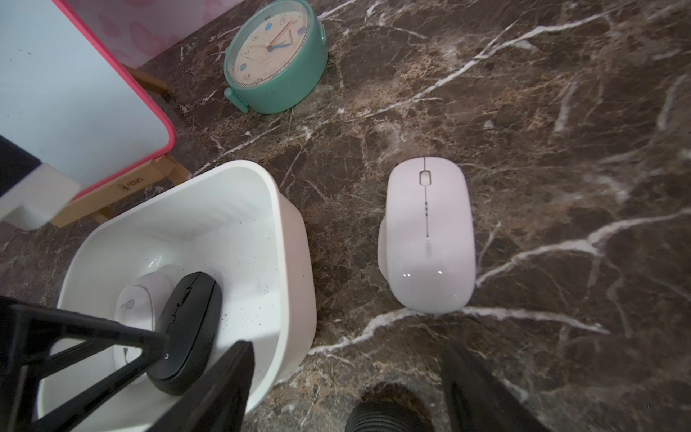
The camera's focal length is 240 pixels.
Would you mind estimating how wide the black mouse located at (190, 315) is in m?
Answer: Approx. 0.055 m.
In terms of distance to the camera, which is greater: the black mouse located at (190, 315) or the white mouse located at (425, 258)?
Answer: The black mouse.
